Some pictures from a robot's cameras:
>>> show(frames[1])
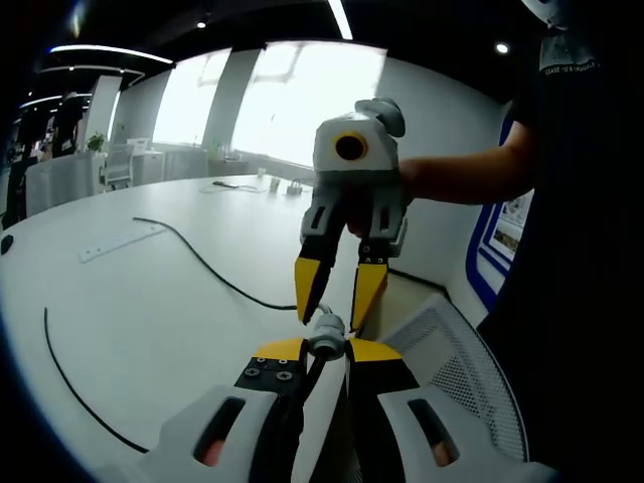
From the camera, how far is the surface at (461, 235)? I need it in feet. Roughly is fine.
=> 7
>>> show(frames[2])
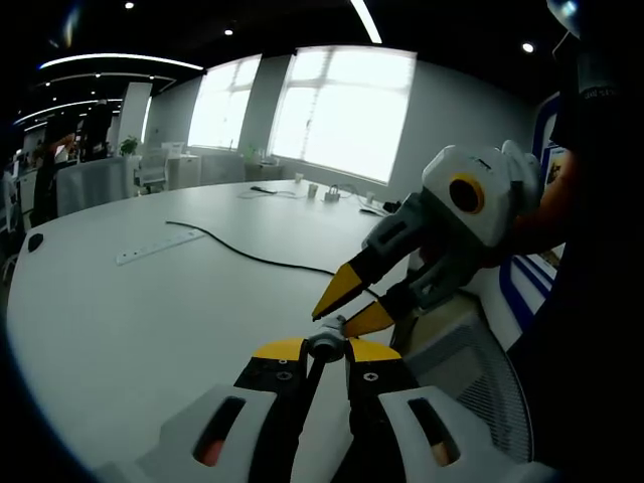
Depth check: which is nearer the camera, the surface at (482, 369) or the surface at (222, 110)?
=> surface at (482, 369)
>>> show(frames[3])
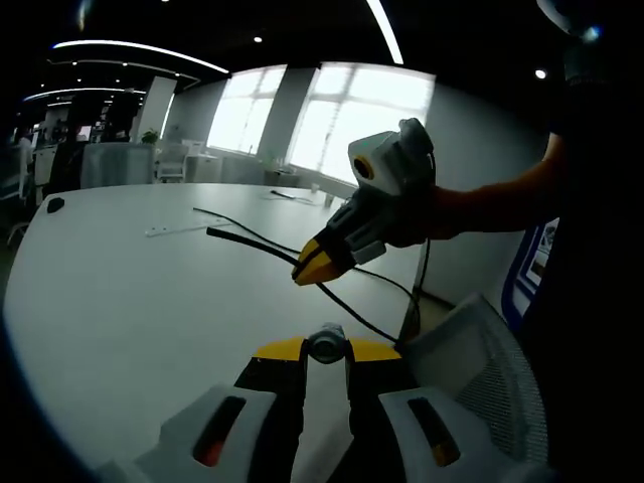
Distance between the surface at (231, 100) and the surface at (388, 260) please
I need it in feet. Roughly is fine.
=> 16
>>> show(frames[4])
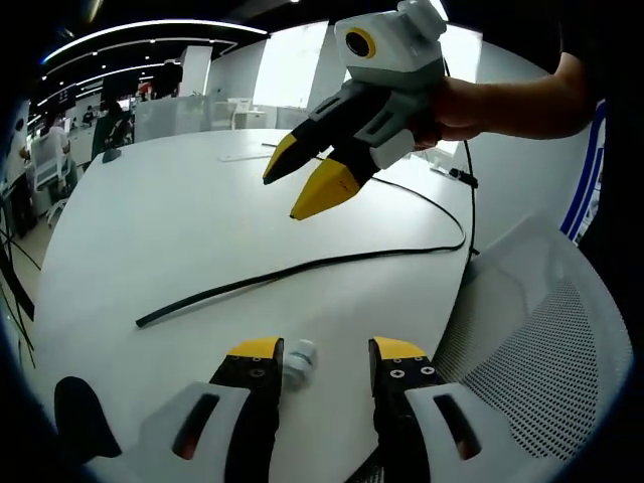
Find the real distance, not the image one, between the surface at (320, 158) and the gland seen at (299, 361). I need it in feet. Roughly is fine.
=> 2
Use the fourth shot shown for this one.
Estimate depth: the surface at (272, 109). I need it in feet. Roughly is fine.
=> 12
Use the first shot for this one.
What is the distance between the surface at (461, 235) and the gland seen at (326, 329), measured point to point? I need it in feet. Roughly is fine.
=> 9
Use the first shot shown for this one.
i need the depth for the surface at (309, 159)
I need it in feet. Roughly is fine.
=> 8
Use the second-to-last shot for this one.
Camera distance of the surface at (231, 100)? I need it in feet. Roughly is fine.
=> 12
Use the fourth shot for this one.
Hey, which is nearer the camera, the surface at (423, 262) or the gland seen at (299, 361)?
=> gland seen at (299, 361)
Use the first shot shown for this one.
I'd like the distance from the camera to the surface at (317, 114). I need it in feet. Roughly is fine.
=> 8
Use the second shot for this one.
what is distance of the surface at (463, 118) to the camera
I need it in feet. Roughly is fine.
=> 6
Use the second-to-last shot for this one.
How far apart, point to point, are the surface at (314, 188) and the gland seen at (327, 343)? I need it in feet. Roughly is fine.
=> 7
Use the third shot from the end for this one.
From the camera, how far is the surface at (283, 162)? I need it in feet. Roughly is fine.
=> 9
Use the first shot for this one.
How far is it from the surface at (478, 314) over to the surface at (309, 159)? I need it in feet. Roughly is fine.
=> 8
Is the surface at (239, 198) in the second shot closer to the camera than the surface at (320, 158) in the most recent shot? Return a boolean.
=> False
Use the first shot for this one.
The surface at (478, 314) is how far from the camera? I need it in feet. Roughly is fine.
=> 5
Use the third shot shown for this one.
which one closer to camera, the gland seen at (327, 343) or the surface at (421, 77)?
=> gland seen at (327, 343)
